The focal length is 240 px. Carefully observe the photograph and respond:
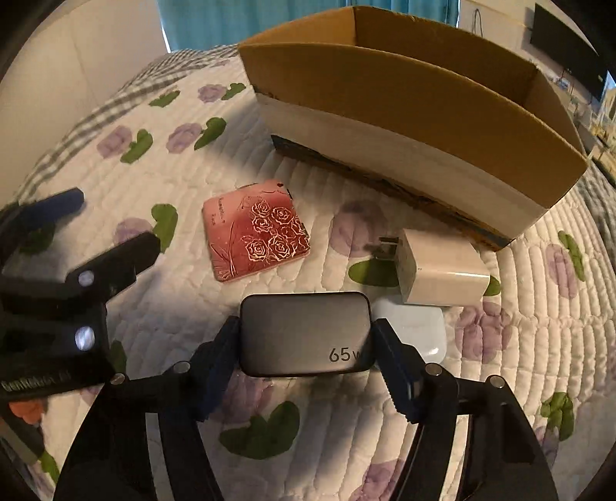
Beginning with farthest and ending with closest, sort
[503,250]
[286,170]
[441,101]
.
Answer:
[286,170] → [503,250] → [441,101]

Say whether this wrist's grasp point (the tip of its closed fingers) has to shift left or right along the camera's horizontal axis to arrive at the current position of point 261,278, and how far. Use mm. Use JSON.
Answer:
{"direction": "left", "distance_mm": 31}

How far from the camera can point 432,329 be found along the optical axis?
0.372ft

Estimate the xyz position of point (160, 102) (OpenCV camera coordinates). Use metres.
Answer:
(-0.176, -0.187, 0.197)

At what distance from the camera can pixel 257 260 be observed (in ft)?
0.491

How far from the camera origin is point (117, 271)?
0.246ft

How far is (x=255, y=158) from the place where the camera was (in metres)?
0.192

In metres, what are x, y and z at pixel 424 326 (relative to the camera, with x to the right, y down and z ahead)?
(0.064, 0.037, 0.115)

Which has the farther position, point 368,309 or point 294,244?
point 294,244

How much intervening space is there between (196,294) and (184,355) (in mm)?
42

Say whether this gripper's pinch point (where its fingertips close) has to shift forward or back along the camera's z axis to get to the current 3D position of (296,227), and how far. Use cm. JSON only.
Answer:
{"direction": "forward", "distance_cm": 3.1}

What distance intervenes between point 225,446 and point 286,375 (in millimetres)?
63

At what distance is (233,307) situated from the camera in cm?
14.1

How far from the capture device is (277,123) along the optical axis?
155 millimetres

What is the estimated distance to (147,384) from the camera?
63mm

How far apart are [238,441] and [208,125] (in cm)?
27.0

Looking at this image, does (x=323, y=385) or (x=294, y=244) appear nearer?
(x=323, y=385)

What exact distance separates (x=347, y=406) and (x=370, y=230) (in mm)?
113

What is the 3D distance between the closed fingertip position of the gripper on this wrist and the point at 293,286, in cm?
2.9

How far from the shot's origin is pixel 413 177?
0.130m

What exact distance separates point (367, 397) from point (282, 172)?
17.5 centimetres

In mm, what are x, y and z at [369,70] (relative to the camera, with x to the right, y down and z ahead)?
(29, -88, 83)

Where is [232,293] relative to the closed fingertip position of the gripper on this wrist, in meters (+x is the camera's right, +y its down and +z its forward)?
(-0.049, -0.014, 0.016)

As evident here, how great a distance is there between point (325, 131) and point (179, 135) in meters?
0.163

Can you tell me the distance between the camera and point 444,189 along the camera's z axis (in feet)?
0.400

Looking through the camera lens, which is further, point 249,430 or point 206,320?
point 206,320

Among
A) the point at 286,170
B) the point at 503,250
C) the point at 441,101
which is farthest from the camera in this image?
the point at 286,170
